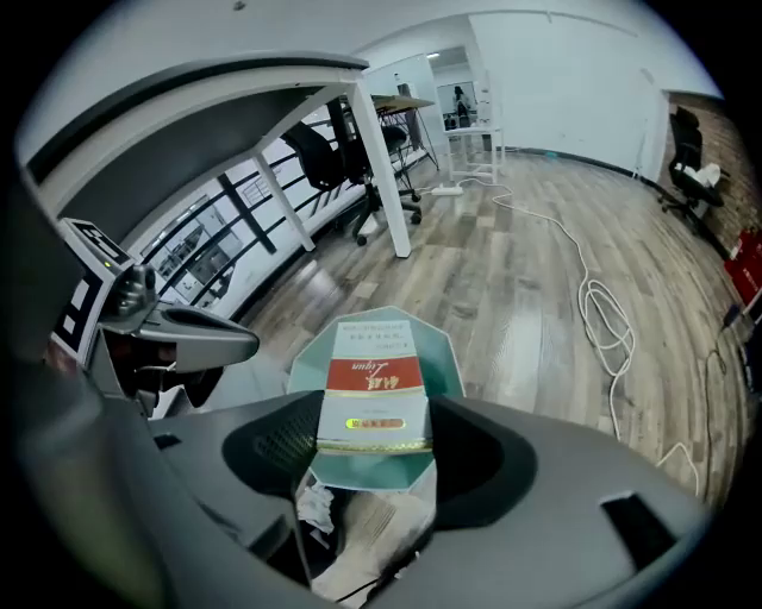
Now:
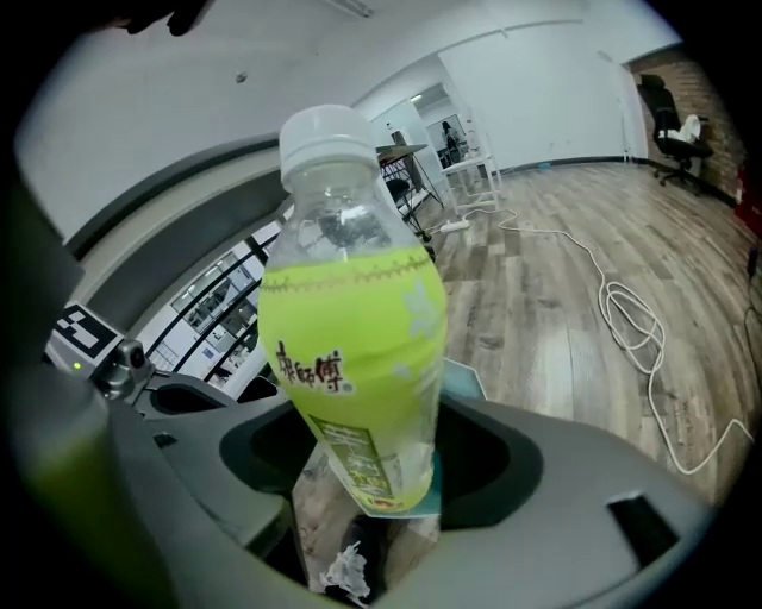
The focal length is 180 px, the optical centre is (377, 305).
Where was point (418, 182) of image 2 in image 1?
[417, 140]
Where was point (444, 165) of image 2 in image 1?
[448, 127]
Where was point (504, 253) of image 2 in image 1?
[492, 227]
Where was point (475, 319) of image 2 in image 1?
[452, 286]
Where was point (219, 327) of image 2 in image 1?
[189, 276]
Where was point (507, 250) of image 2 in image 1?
[497, 225]
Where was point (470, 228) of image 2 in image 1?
[463, 196]
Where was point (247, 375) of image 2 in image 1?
hidden
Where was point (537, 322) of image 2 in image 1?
[514, 301]
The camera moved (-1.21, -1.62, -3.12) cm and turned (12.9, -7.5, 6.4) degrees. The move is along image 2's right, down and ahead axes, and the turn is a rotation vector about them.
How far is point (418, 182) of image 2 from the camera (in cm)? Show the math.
Same point in image 1: (417, 140)
Lens distortion: too large to triangulate
Estimated depth ≈ 268.0 cm
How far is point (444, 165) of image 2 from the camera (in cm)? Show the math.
Same point in image 1: (448, 127)
Lens distortion: too large to triangulate
Estimated depth ≈ 372.8 cm
